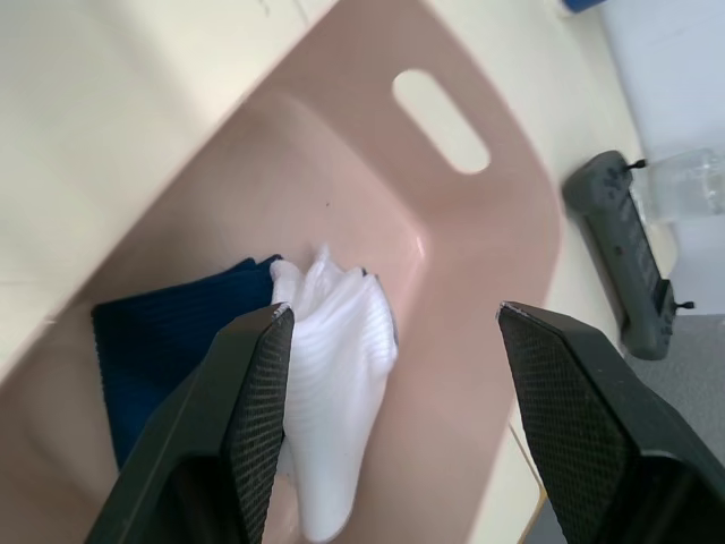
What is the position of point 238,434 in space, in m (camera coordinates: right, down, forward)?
(-0.017, 0.023, 0.061)

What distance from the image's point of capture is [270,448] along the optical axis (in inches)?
3.00

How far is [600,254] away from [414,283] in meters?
0.269

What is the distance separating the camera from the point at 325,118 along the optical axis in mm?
239

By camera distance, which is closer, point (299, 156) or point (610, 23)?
point (299, 156)

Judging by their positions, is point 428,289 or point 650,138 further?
point 650,138

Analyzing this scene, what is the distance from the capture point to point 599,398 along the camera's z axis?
2.43 inches

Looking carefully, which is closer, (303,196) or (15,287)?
(15,287)

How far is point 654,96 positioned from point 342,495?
0.570m

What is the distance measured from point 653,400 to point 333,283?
144 mm

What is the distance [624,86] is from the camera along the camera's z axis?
530 mm

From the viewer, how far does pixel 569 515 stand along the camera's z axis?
0.070 meters

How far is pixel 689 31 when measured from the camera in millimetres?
467

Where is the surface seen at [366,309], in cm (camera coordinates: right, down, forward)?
(0.1, 1.8, 19.8)

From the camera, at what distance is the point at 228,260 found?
0.669 feet

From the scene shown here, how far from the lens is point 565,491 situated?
71 mm

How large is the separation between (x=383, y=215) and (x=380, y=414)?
115 mm
